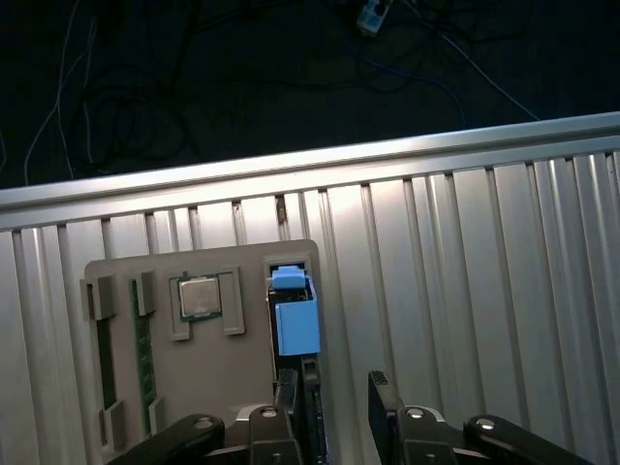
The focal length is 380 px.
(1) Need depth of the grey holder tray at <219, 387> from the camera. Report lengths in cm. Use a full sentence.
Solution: Along the camera's viewing axis, the grey holder tray at <219, 387> is 34 centimetres out.
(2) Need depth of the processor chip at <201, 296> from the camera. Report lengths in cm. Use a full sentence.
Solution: Along the camera's viewing axis, the processor chip at <201, 296> is 33 centimetres out.
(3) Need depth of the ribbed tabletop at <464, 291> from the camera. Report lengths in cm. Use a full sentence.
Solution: Along the camera's viewing axis, the ribbed tabletop at <464, 291> is 36 centimetres out.
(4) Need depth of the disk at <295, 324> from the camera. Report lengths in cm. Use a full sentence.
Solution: Along the camera's viewing axis, the disk at <295, 324> is 19 centimetres out.
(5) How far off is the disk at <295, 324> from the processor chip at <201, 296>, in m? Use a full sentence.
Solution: A string stretched from the processor chip at <201, 296> to the disk at <295, 324> would measure 0.17 metres.
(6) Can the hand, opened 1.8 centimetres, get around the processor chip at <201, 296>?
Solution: no
